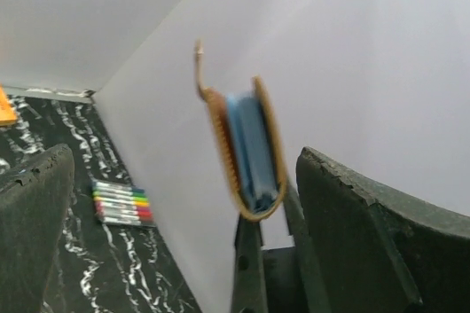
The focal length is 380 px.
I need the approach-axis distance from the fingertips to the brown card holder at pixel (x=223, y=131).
1.6in
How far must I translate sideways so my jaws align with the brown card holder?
right by 0.8in
